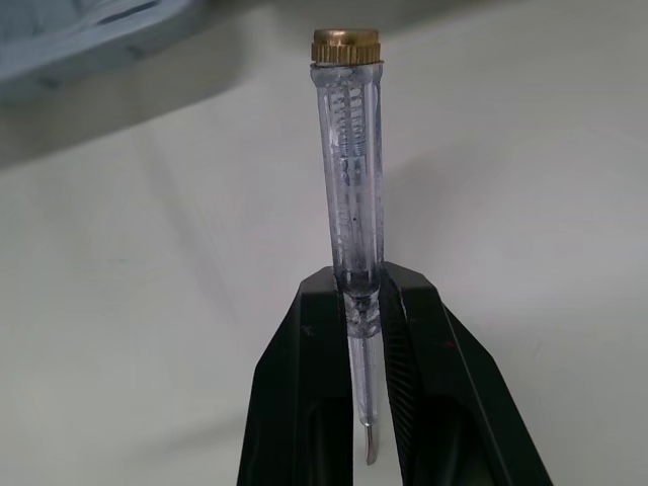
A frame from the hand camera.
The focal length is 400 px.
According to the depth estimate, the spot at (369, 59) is 7.1 cm from the camera.
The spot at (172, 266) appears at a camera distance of 12.2 cm.
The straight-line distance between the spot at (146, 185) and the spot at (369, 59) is 7.9 cm.
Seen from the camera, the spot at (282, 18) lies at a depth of 11.0 cm.
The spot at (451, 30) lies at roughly 11.3 cm from the camera.
